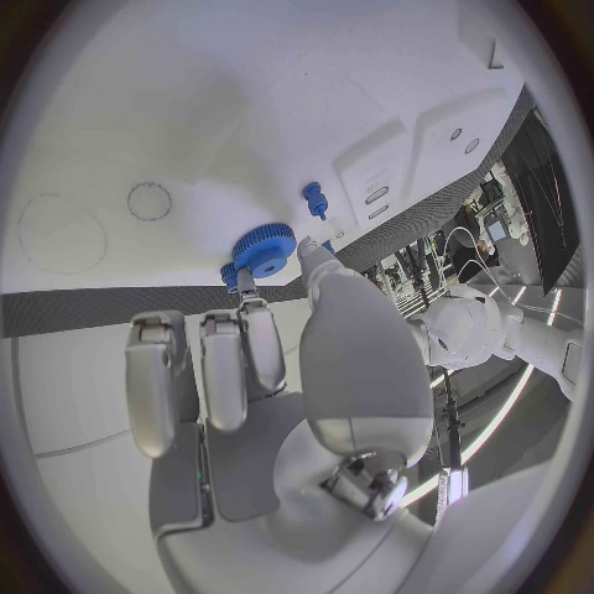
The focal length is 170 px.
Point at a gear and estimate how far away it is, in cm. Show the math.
Location: (262, 248)
Edge pixels: (236, 265), (293, 236)
Span in pixels = sqrt((293 - 236)^2 + (265 - 236)^2) = 64 px
Real span: about 5.5 cm
Depth = focal length * real span / span in pixels = 170 * 5.5 / 64 = 14.6 cm
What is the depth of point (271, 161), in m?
0.08
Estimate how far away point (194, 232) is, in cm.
9.9
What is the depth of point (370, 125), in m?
0.07
